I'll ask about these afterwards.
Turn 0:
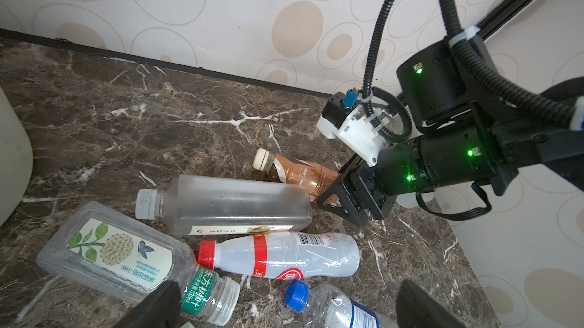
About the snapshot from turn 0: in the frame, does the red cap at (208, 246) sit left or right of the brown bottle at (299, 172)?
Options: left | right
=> left
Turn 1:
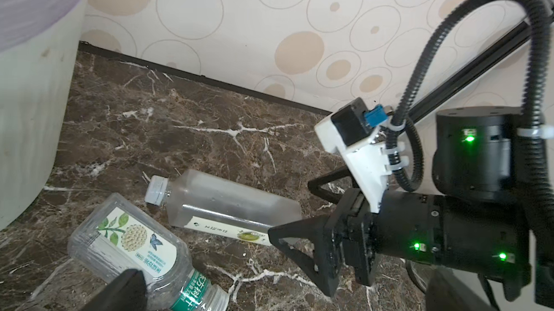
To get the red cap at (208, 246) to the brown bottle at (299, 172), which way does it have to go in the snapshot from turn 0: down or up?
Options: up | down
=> up
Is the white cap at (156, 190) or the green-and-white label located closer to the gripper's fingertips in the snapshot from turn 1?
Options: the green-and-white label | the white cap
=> the green-and-white label
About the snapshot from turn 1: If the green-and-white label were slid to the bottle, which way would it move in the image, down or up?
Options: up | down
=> up
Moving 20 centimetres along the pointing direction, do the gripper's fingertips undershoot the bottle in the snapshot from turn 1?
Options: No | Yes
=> No
